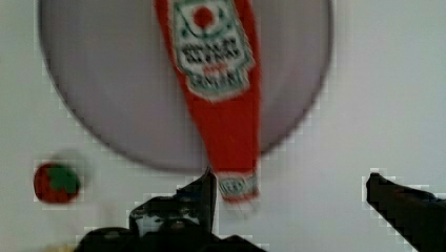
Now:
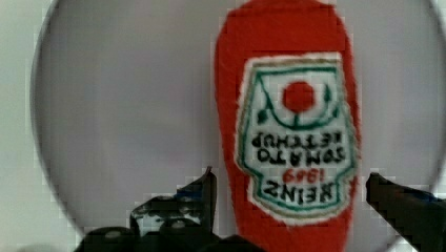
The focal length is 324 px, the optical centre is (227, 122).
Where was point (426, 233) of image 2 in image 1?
on the gripper
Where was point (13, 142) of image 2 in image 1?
hidden
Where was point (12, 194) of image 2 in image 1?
out of view
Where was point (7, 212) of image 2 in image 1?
out of view
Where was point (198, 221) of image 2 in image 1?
on the gripper
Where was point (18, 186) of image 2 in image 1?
out of view
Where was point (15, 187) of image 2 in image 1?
out of view
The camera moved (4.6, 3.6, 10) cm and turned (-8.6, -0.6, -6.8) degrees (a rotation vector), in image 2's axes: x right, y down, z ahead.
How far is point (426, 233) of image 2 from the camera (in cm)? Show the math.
Match in image 1: it moves with the camera, so can't triangulate
Depth by eye ≈ 12.2 cm
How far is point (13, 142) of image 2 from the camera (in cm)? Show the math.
Match in image 1: hidden, so can't triangulate
Depth by eye ≈ 19.6 cm
